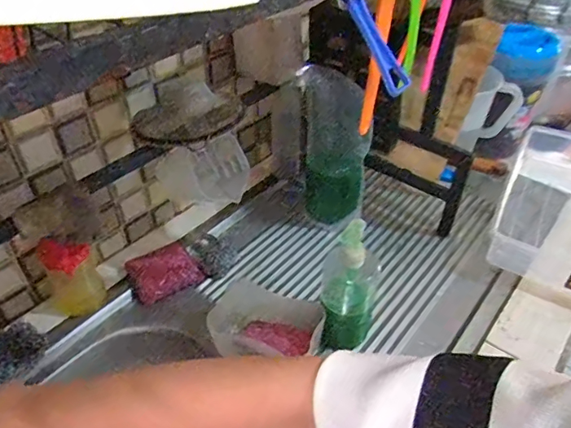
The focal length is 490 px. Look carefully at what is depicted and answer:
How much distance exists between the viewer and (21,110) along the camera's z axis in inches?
21.84

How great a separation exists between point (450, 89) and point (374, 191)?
238 mm

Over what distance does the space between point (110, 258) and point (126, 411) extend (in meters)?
0.49

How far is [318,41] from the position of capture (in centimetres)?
73.8

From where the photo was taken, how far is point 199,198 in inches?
31.72

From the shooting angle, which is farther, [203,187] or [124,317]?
[203,187]

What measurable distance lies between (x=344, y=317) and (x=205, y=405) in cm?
33.9

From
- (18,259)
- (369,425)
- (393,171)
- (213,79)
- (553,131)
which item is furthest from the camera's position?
(553,131)

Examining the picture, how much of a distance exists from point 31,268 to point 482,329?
0.62m

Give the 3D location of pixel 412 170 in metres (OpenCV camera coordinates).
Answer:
(0.213, -0.073, 0.817)

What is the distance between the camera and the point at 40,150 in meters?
0.59

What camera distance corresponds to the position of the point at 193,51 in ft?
2.30

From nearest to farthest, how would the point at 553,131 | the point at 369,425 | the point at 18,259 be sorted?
the point at 369,425
the point at 18,259
the point at 553,131

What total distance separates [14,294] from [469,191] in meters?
0.76

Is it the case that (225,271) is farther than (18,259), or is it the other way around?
(225,271)

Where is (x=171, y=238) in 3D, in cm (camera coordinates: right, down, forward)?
(-19.1, 4.0, 81.4)

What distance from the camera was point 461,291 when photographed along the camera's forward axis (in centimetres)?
75.5

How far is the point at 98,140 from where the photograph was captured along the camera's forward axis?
65.1 centimetres

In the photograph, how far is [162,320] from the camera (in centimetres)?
69.5

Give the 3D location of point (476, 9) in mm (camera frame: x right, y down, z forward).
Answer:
(253, -271, 643)

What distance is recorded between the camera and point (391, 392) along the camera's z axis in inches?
11.07

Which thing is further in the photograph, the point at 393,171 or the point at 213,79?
the point at 393,171

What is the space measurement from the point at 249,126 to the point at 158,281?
0.34m
